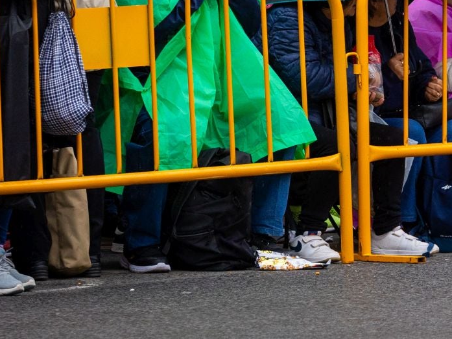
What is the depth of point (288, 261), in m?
15.469
